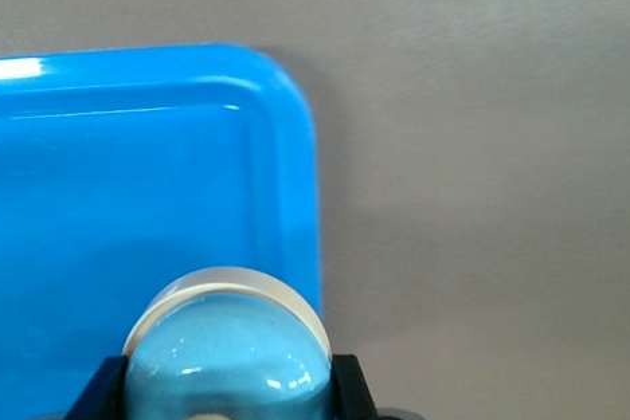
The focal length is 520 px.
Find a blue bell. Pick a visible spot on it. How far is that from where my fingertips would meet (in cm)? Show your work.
Where the fingertips would meet: at (229, 377), depth ≈ 16.4 cm
Blue bell: at (220, 362), depth ≈ 12.7 cm
Ahead = object depth − fingertip depth = 12.7 − 16.4 = -3.7 cm
Right of the fingertips ≈ 0.0 cm
Down from the fingertips ≈ -1.7 cm
Straight-line distance = √(ahead² + right² + down²) = √((-3.7)² + 0.0² + (-1.7)²) = 4.1 cm
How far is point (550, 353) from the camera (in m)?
0.25
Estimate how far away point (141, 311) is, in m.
0.25
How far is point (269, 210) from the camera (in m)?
0.22
